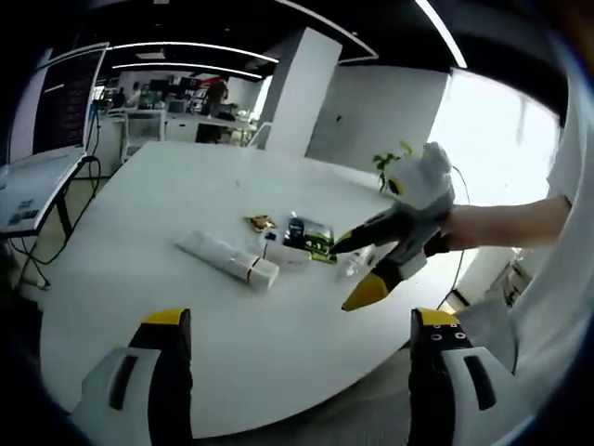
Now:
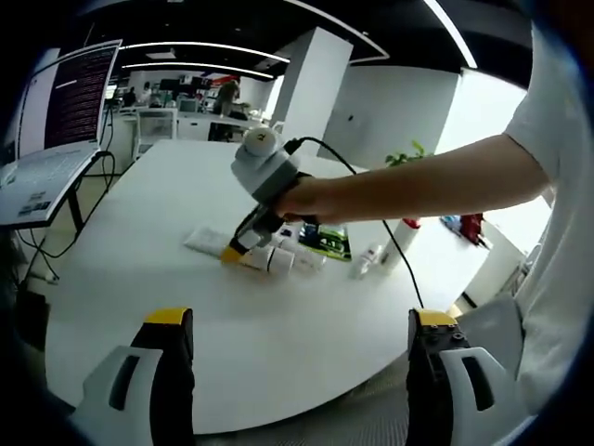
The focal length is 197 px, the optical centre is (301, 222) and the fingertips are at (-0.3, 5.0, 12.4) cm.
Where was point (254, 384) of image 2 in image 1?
[248, 385]
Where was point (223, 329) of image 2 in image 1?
[216, 331]
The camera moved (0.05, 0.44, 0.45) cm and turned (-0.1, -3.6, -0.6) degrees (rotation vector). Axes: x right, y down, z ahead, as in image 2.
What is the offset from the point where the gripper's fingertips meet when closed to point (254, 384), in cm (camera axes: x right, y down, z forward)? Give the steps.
Same point in image 1: (248, 385)
Lens distortion: too large to triangulate
Estimated depth ≈ 15.4 cm
Right of the camera ≈ -5.0 cm
Down from the camera ≈ 17.4 cm
From the fingertips = (right, down, depth) - fingertips = (-5.0, 17.4, 15.4) - (-0.3, 5.0, 12.4) = (-4.7, 12.4, 3.0) cm
Between the fingers? no
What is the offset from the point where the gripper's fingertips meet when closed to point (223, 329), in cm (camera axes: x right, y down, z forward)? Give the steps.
Same point in image 1: (216, 331)
Lens distortion: too large to triangulate
Estimated depth ≈ 20.2 cm
Right of the camera ≈ -9.5 cm
Down from the camera ≈ 13.1 cm
From the fingertips = (right, down, depth) - fingertips = (-9.5, 13.1, 20.2) - (-0.3, 5.0, 12.4) = (-9.2, 8.1, 7.8) cm
Between the fingers? no
